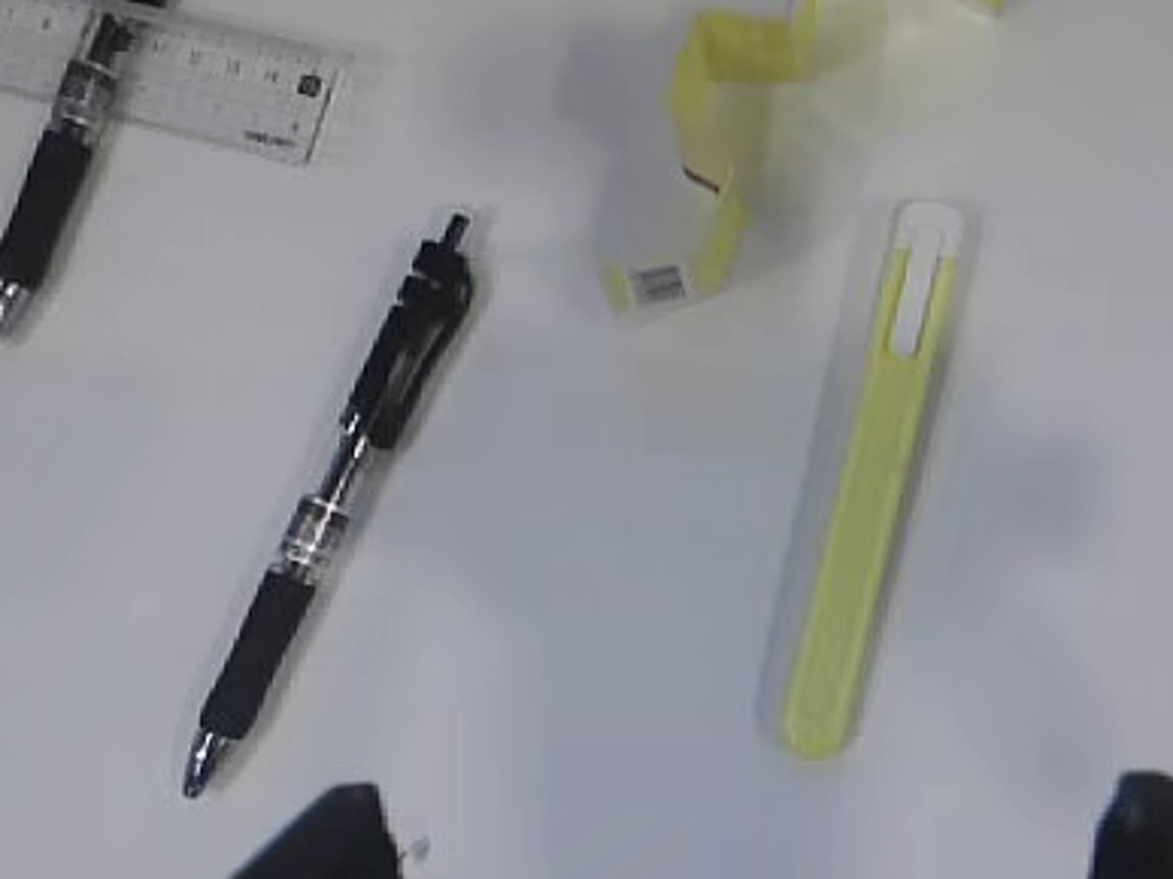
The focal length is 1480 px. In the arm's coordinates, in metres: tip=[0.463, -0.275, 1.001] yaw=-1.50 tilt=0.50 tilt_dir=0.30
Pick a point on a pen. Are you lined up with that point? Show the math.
Pen: at (434, 301)
Going straight down, the gripper lands at: (830, 675)
Error right in the image ≈ -0.092 m
Error up in the image ≈ 0.087 m
Image right, in the arm's axes = (cos(yaw), sin(yaw)) = (cos(-1.50), sin(-1.50)) = (0.071, -0.997)
Image up, in the arm's axes = (-sin(yaw), cos(yaw)) = (0.997, 0.071)
Move = error right × image right + error up × image up = -0.092 × (0.071, -0.997) + 0.087 × (0.997, 0.071) = (0.080, 0.098) m
New position = tip + move = (0.463, -0.275) + (0.080, 0.098) = (0.543, -0.177) m
Distance to move = √(0.080² + 0.098²) = 0.127 m
Lined up (within 0.02 m)? 0.127 ≥ 0.02, so no
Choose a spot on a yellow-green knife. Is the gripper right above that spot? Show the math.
Yellow-green knife: at (919, 271)
Going straight down, the gripper lands at: (830, 675)
Error right in the image ≈ 0.020 m
Error up in the image ≈ 0.090 m
Image right, in the arm's axes = (cos(yaw), sin(yaw)) = (cos(-1.50), sin(-1.50)) = (0.071, -0.997)
Image up, in the arm's axes = (-sin(yaw), cos(yaw)) = (0.997, 0.071)
Move = error right × image right + error up × image up = 0.020 × (0.071, -0.997) + 0.090 × (0.997, 0.071) = (0.091, -0.014) m
New position = tip + move = (0.463, -0.275) + (0.091, -0.014) = (0.554, -0.289) m
Distance to move = √(0.091² + (-0.014)²) = 0.092 m
Lined up (within 0.02 m)? 0.092 ≥ 0.02, so no
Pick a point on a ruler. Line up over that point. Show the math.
Ruler: at (219, 83)
Going straight down, the gripper lands at: (830, 675)
Error right in the image ≈ -0.147 m
Error up in the image ≈ 0.142 m
Image right, in the arm's axes = (cos(yaw), sin(yaw)) = (cos(-1.50), sin(-1.50)) = (0.071, -0.997)
Image up, in the arm's axes = (-sin(yaw), cos(yaw)) = (0.997, 0.071)
Move = error right × image right + error up × image up = -0.147 × (0.071, -0.997) + 0.142 × (0.997, 0.071) = (0.131, 0.157) m
New position = tip + move = (0.463, -0.275) + (0.131, 0.157) = (0.594, -0.118) m
Distance to move = √(0.131² + 0.157²) = 0.204 m
Lined up before the move (within 0.02 m)? 0.204 ≥ 0.02, so no
